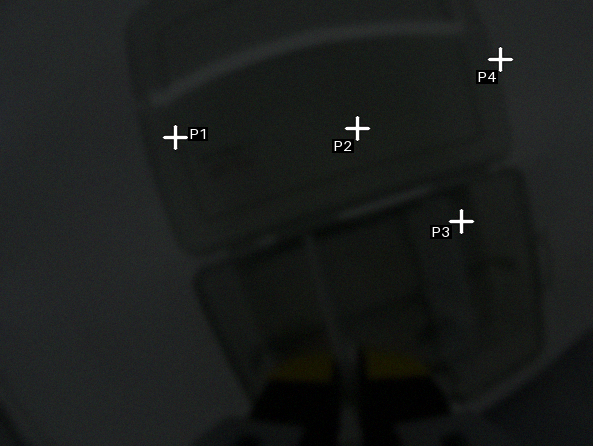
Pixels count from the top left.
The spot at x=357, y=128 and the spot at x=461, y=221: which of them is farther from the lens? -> The more distant is the spot at x=461, y=221.
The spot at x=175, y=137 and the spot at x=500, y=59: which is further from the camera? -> That's the spot at x=500, y=59.
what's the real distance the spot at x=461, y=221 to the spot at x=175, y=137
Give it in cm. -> ~16.4 cm
